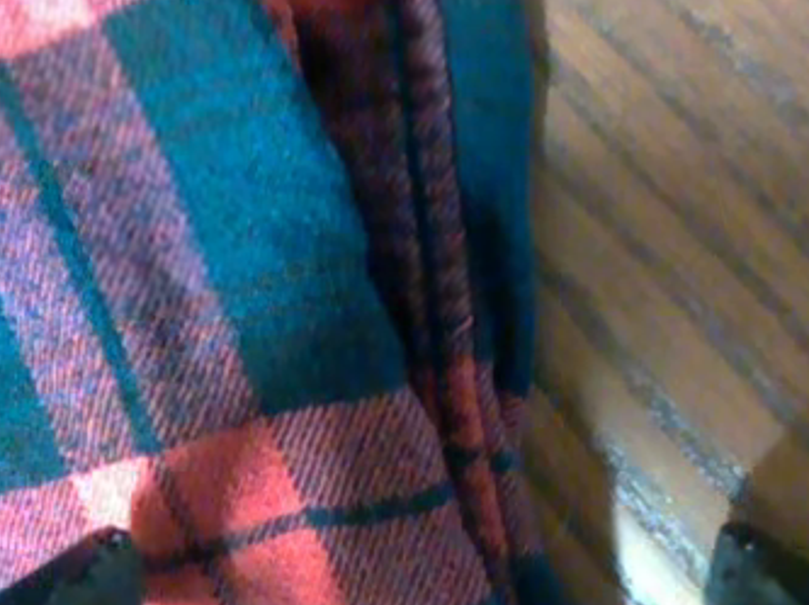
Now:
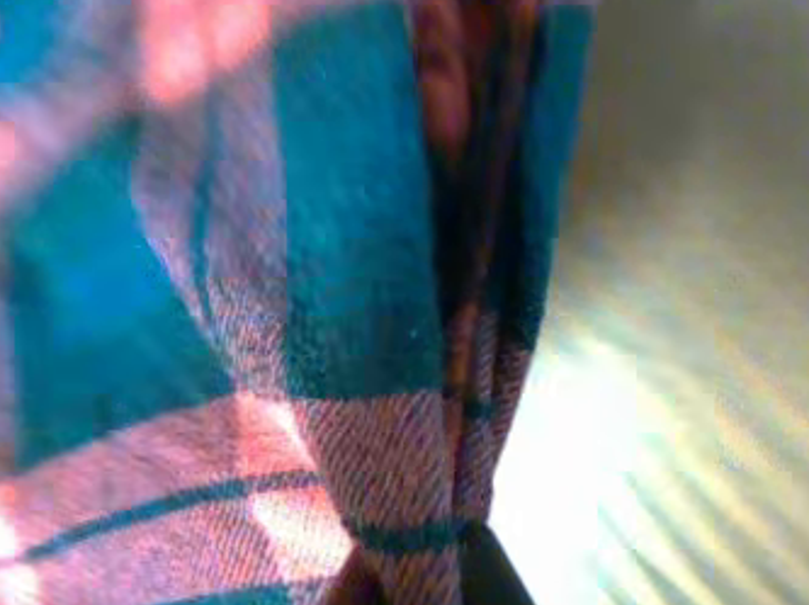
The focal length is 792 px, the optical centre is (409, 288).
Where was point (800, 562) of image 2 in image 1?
out of view
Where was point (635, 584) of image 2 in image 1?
out of view
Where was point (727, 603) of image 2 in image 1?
out of view
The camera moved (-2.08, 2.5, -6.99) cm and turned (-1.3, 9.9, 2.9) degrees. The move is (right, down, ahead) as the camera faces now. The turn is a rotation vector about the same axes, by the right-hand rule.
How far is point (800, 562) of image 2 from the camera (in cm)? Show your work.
In image 1: out of view, so can't triangulate
Depth by eye ≈ 17.3 cm
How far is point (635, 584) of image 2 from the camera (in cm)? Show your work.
In image 1: out of view, so can't triangulate
Depth by eye ≈ 18.0 cm
